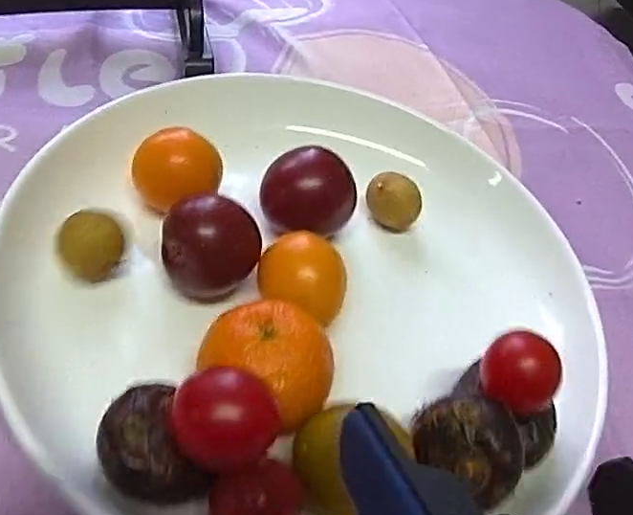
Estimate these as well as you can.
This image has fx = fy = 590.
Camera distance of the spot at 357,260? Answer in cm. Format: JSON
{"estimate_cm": 26.4}

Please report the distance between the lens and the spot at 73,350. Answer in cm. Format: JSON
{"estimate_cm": 19.5}

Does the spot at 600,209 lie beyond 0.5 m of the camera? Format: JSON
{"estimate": false}

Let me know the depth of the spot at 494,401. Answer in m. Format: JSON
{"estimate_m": 0.185}

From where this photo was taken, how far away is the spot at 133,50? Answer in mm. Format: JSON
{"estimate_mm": 338}

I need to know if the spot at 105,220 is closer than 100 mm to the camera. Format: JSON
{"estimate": false}

